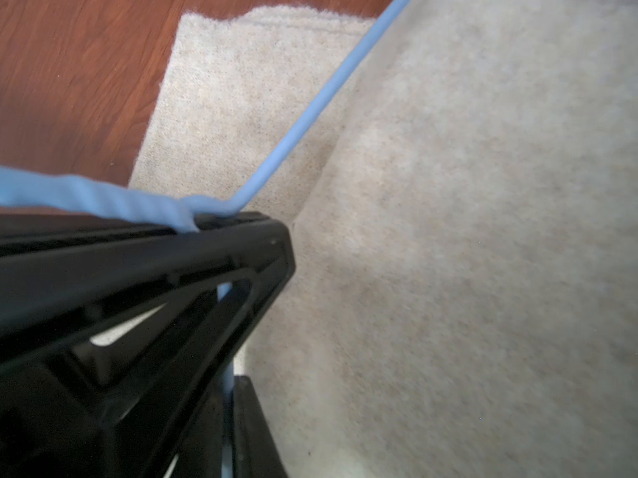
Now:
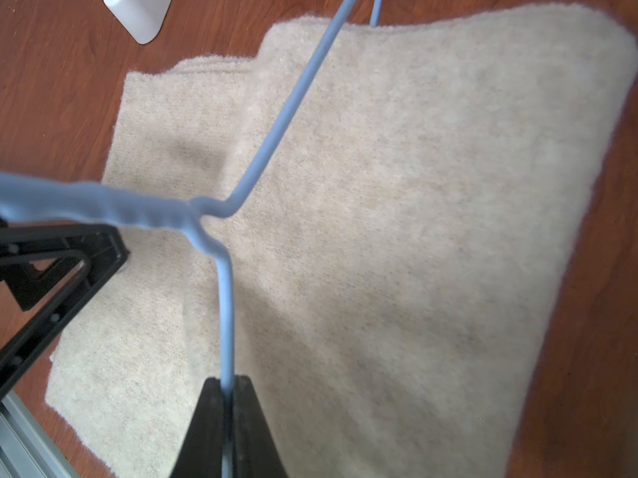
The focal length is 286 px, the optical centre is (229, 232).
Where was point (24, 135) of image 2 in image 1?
[30, 71]
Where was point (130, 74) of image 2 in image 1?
[186, 16]
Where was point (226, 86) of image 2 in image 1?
[327, 53]
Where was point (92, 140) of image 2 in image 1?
[124, 93]
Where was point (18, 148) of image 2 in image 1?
[21, 87]
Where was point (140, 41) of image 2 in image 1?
out of view
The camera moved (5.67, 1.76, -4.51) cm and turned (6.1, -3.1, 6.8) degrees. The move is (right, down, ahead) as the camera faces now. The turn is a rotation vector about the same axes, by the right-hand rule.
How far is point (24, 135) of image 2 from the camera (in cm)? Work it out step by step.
In image 1: (30, 71)
Lens distortion: small, but non-square pixels can throw off triangulation
Estimated depth ≈ 35.4 cm
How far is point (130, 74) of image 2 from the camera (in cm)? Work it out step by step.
In image 1: (186, 16)
Lens distortion: small, but non-square pixels can throw off triangulation
Estimated depth ≈ 26.0 cm
